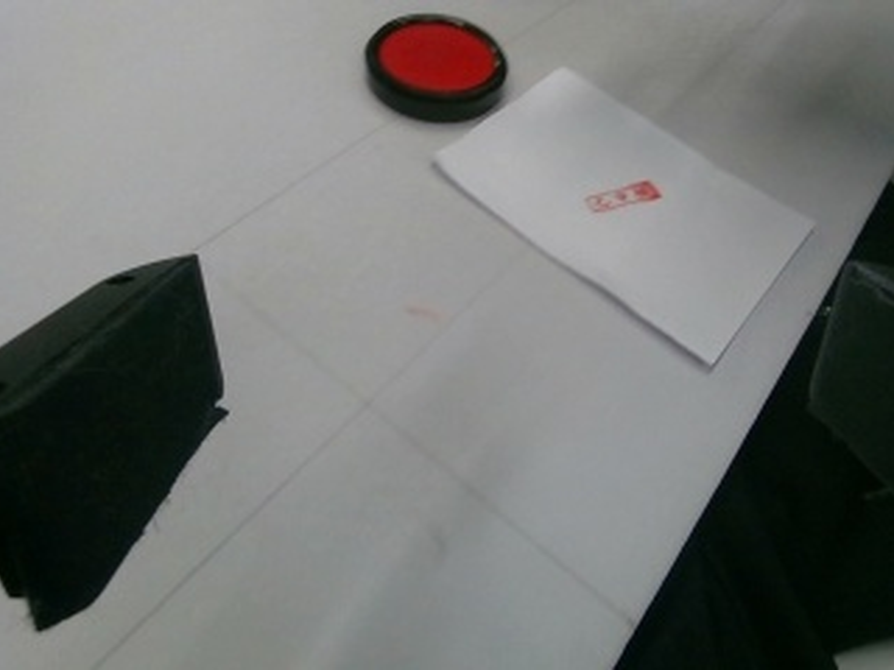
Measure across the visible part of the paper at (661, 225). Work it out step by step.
Real span ≈ 14.4 cm
Opposite edges: (499, 114), (762, 294)
Apparent span = √((762 − 499)² + (294 − 114)²) = 319 px
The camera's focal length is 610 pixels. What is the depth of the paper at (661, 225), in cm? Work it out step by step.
Depth = focal length × real span / apparent span = 610 × 14.4 / 319 = 27.5 cm
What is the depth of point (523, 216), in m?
0.256
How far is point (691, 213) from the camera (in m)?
0.271
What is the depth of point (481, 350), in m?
0.220
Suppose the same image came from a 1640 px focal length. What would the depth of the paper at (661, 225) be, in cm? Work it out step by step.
Depth = focal length × real span / apparent span = 1640 × 14.4 / 319 = 74.0 cm
